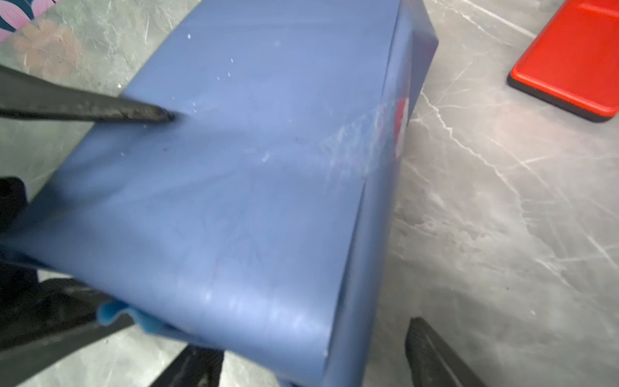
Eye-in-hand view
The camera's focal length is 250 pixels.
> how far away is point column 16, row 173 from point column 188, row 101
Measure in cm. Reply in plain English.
Straight-line distance, point column 188, row 101 to point column 16, row 173: 24.5 cm.
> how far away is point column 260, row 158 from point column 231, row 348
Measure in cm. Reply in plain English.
Straight-line distance, point column 231, row 348 to point column 260, row 158: 5.3 cm.
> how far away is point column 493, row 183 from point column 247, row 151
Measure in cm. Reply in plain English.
Straight-line distance, point column 247, row 151 to point column 493, row 183: 14.4 cm.
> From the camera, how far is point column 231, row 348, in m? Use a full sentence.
The estimated depth of point column 231, row 348 from the camera is 0.064 m.
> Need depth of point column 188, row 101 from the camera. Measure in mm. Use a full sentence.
The depth of point column 188, row 101 is 113 mm.
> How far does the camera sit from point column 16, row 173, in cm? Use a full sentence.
From the viewpoint of this photo, point column 16, row 173 is 23.5 cm away.
